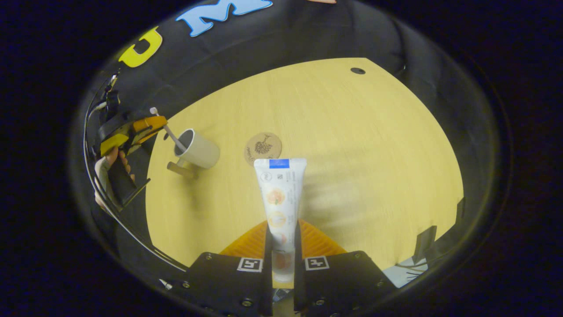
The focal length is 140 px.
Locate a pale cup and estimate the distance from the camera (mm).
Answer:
(200, 151), 295 mm

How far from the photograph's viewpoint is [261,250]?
0.083m

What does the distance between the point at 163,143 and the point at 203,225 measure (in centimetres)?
50.5

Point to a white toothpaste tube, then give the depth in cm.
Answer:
[279, 193], 10.5 cm

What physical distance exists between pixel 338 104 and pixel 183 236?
0.624 m

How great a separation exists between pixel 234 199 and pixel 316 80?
1.512 feet

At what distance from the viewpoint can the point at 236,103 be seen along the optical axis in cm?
44.2

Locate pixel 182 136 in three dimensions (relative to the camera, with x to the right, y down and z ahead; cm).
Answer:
(-25.9, -7.5, 29.6)

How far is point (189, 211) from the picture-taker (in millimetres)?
321

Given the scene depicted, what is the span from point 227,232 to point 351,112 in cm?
44.4

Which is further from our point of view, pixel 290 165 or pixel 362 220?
pixel 362 220

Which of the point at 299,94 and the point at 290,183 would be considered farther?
the point at 299,94

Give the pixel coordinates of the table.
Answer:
(360,145)

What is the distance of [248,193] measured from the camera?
29.9cm

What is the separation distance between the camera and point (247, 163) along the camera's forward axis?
0.329 m

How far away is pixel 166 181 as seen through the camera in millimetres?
395

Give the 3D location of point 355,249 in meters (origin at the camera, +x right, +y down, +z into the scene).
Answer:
(0.138, 0.188, 0.190)

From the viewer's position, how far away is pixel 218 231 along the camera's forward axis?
279 mm

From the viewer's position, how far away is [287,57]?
0.428 meters

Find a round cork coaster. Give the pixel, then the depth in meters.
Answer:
(263, 148), 0.330 meters

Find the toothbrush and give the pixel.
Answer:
[168, 131]

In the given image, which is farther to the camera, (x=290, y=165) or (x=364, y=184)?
(x=364, y=184)
